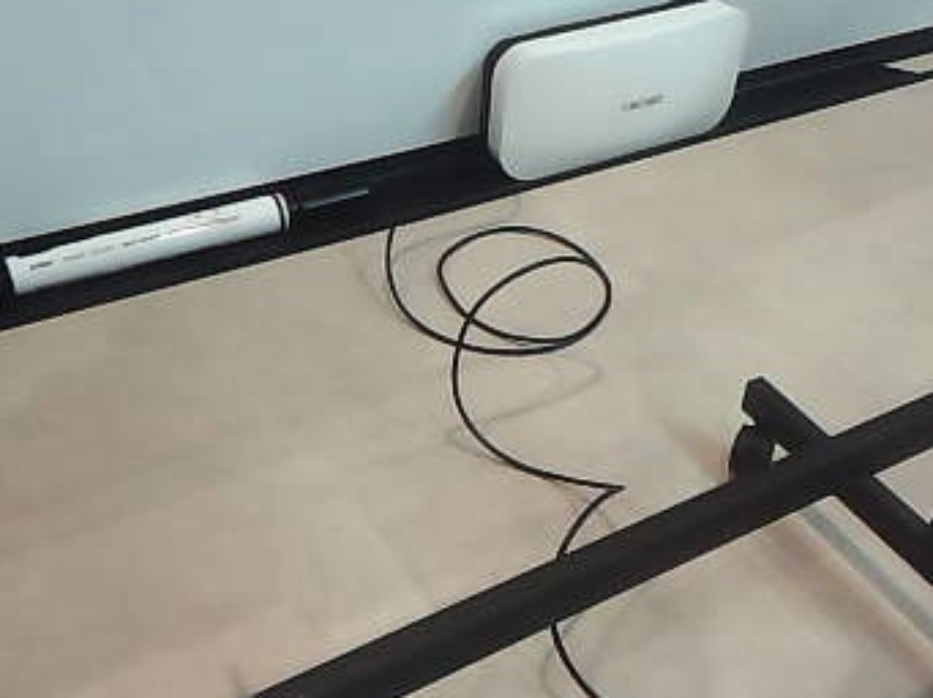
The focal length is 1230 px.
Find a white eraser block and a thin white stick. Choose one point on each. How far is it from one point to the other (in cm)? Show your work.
White eraser block: pixel (617, 85), depth ≈ 53.4 cm
Thin white stick: pixel (148, 241), depth ≈ 47.1 cm
Offset in the image plane ≈ 19.9 cm
Depth offset = 53.4 − 47.1 = 6.3 cm
Straight-line distance = √(offset in the image plane² + depth offset²) = √(19.9² + 6.3²) = 20.9 cm
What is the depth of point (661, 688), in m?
1.130
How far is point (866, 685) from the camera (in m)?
1.143
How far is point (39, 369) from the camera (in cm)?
142.8
